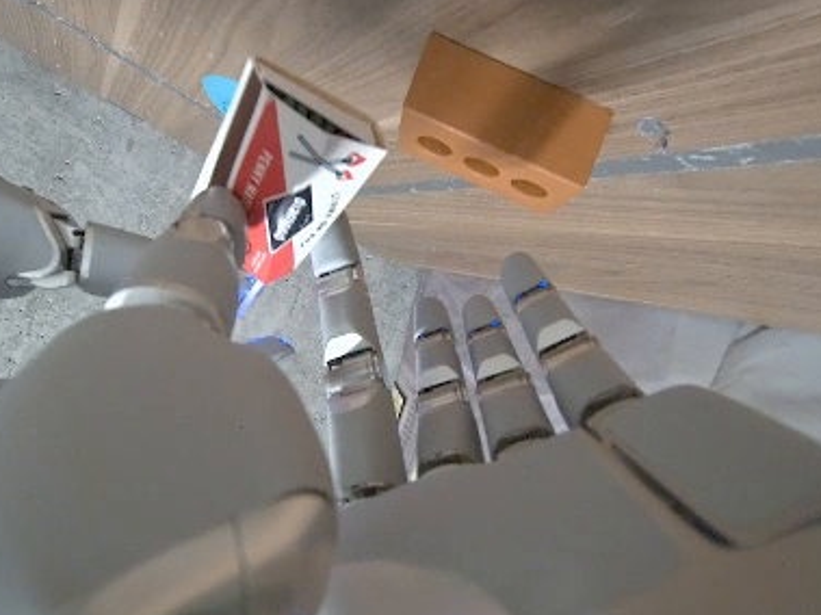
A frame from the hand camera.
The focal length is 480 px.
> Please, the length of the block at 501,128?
It measures roughly 100 mm.
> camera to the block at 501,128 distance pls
Its depth is about 246 mm.
